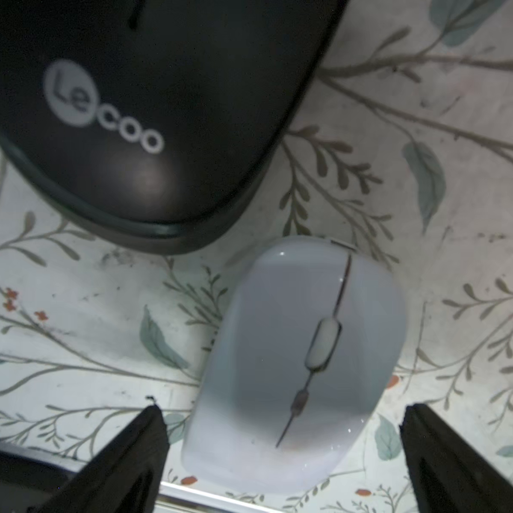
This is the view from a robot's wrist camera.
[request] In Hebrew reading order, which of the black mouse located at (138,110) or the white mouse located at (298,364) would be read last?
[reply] The black mouse.
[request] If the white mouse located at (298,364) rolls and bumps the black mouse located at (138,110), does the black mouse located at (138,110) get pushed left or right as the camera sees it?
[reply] Left.
